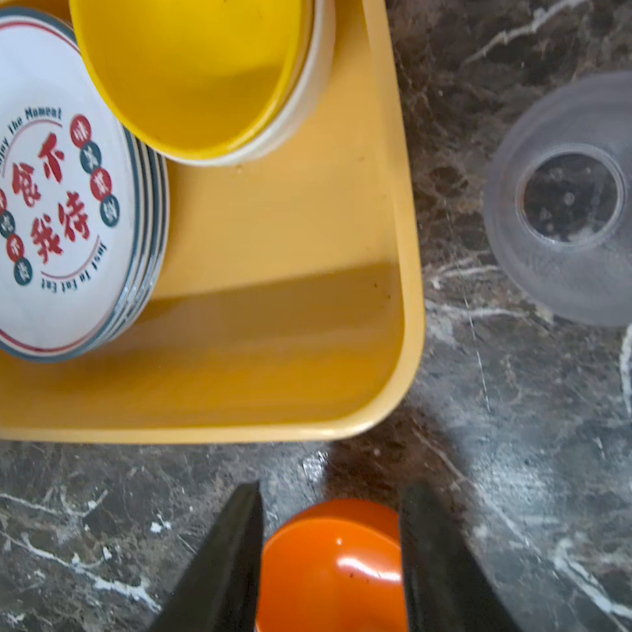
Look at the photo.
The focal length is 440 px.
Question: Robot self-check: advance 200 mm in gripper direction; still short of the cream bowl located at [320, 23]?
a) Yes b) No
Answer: b)

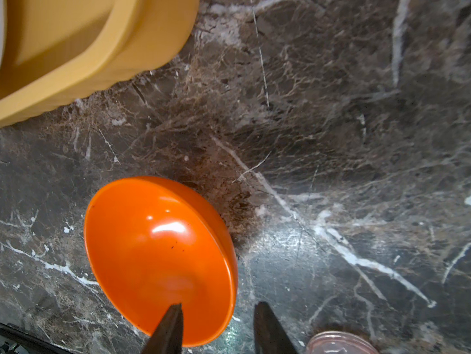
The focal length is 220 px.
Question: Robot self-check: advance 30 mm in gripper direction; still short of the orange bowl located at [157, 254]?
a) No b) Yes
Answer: b)

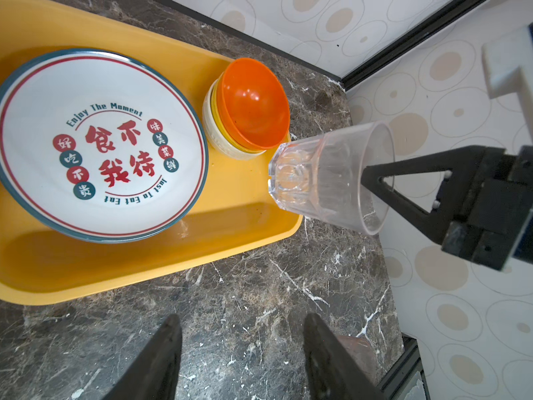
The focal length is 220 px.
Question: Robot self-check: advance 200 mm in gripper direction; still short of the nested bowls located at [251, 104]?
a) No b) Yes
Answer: b)

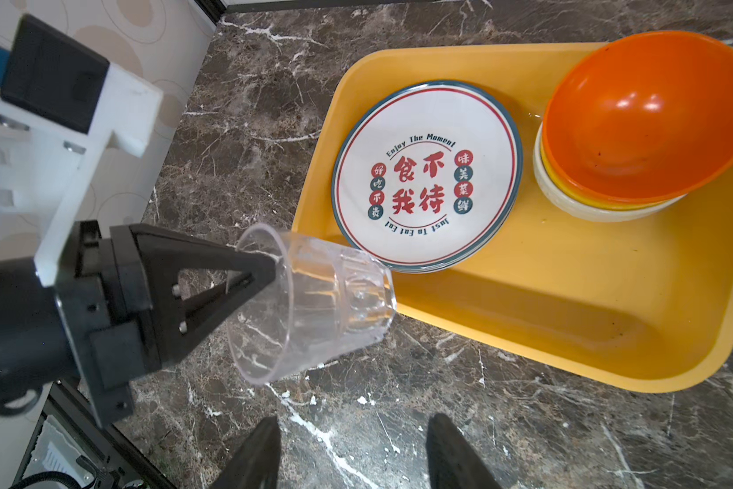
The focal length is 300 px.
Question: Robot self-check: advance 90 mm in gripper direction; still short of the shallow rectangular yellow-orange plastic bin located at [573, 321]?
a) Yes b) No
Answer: a)

